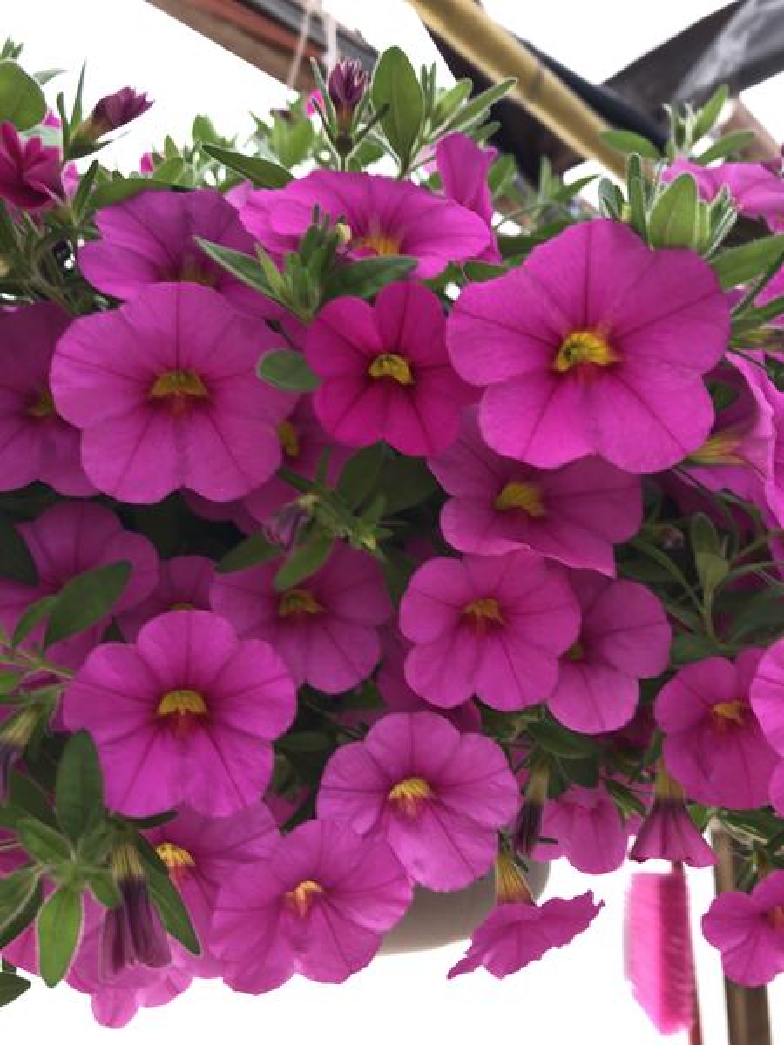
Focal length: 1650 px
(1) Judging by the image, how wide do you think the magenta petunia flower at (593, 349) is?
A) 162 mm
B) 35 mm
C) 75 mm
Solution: B)
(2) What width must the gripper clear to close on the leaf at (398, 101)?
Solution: 8 mm
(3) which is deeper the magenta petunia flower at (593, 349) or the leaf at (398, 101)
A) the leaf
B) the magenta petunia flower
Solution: A)
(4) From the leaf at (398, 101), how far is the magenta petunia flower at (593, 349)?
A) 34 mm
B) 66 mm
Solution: B)
